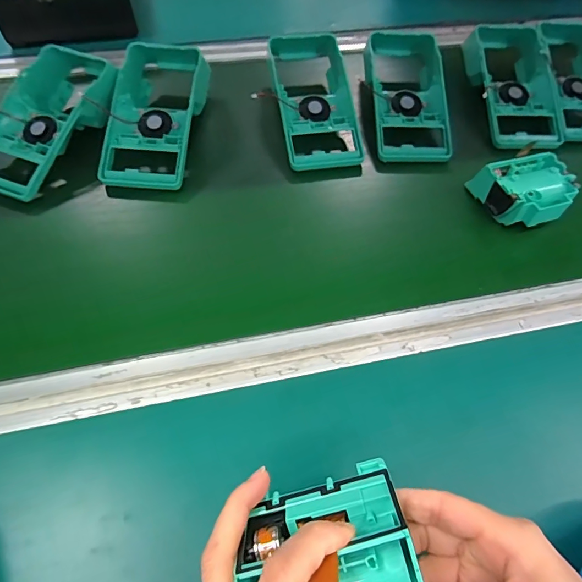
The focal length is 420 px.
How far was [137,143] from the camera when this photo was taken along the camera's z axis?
0.439 m

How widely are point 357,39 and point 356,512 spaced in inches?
23.46

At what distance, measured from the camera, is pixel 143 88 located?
0.508 meters

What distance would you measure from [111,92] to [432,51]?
36.4 cm

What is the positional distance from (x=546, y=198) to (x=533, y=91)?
0.211m

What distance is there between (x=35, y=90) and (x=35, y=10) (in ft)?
0.584

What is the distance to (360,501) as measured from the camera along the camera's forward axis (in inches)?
7.23

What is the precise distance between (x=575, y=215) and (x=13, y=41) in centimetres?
68.6

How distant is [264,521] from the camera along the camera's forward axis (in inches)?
7.50

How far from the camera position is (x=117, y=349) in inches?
62.64

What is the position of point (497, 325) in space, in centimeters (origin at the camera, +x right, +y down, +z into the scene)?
(17.0, 3.0, 33.5)

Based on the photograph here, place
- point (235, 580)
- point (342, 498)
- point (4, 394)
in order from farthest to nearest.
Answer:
point (4, 394) > point (342, 498) > point (235, 580)

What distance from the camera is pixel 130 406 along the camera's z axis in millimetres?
300

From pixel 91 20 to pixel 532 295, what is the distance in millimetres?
661

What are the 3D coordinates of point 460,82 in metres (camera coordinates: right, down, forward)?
(0.225, -0.273, 0.553)

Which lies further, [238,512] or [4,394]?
[4,394]

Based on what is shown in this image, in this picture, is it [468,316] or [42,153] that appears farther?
[42,153]

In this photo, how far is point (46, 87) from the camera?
1.579 feet

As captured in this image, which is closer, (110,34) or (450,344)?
(450,344)

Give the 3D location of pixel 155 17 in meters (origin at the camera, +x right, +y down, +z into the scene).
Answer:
(-0.187, -0.381, 0.622)

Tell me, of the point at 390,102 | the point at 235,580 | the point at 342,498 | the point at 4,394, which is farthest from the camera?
the point at 390,102

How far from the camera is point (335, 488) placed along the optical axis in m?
0.194

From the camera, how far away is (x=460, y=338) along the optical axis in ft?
1.079
